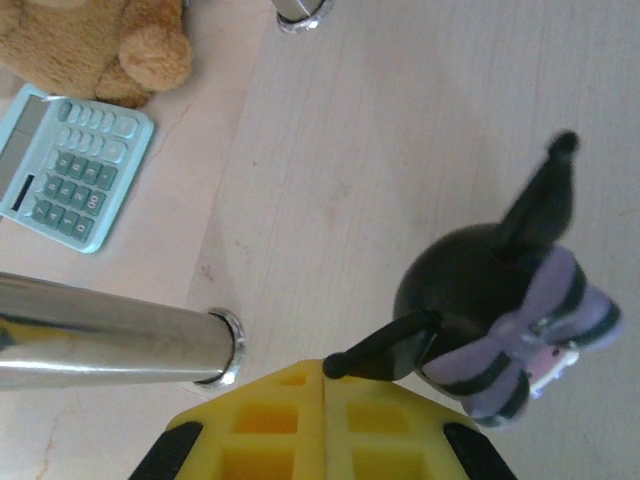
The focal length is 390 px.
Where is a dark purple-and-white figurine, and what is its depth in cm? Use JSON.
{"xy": [498, 309], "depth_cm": 6.4}
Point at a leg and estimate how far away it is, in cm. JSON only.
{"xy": [154, 45], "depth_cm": 27.6}
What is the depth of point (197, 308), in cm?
16.2
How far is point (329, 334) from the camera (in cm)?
13.3
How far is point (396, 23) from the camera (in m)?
0.158
